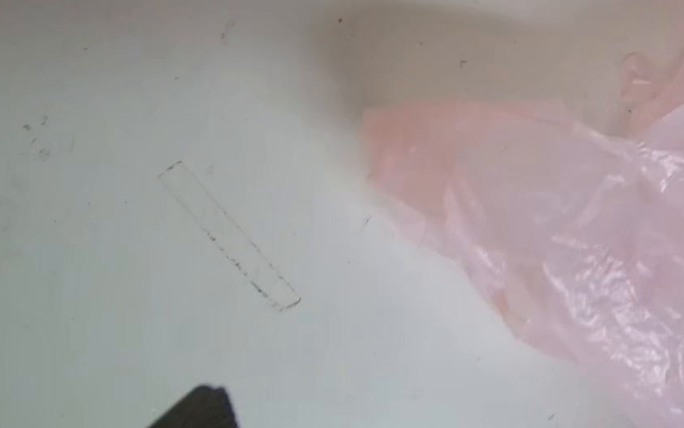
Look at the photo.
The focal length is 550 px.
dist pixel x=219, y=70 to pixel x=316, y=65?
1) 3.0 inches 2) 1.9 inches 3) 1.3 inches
2)
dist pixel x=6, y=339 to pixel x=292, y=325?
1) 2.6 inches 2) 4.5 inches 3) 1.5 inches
2)
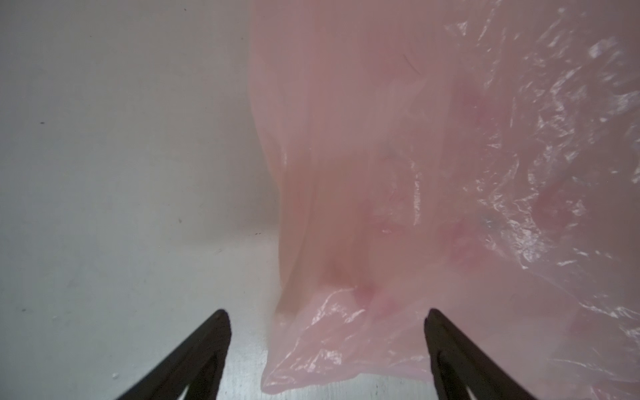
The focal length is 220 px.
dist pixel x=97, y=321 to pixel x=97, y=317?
0.1 inches
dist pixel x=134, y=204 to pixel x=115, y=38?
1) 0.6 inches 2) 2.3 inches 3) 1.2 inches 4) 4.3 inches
4)
